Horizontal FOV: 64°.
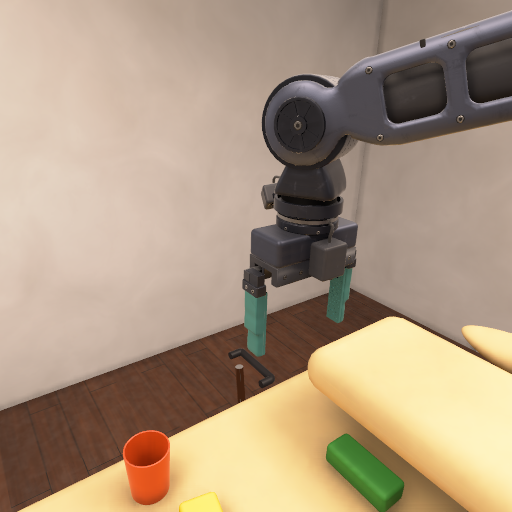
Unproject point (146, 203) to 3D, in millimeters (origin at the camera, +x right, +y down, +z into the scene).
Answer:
(-519, -249, 1940)

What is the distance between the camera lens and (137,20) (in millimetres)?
1658

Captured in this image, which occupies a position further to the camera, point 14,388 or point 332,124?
point 14,388

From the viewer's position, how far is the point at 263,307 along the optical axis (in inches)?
16.14

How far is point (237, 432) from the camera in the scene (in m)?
0.80

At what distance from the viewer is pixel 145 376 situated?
2.10m

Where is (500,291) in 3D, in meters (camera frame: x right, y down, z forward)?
(1.315, 0.191, 2.201)

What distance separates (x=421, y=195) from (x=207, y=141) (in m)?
1.33

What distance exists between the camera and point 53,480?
153.7 centimetres

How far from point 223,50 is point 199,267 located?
1.09 m

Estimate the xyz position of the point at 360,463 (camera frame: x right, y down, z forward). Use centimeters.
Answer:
(17.6, 35.0, 69.1)

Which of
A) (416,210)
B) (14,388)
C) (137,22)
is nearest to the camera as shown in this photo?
(137,22)

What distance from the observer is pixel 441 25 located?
216.4 centimetres

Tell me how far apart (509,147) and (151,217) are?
1793mm

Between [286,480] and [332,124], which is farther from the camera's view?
[286,480]

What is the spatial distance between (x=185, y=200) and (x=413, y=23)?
1.62 meters

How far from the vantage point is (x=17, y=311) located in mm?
1753

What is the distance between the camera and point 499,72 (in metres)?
0.29

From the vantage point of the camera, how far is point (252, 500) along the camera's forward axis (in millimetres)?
666

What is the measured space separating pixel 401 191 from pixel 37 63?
6.694 feet

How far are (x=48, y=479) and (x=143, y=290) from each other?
885 millimetres

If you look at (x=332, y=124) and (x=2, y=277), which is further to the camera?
(x=2, y=277)

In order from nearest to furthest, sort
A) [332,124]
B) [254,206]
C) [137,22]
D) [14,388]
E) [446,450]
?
[332,124], [446,450], [137,22], [14,388], [254,206]
